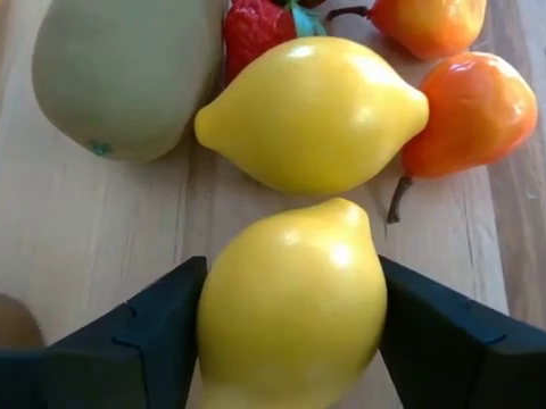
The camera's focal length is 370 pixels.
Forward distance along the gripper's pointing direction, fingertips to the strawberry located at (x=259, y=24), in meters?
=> About 0.025 meters along the axis.
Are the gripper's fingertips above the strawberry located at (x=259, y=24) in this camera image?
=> No.
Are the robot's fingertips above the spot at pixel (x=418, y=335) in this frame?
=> Yes.
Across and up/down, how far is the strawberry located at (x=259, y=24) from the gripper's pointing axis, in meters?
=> Go 0.009 meters to the left and 0.067 meters up.
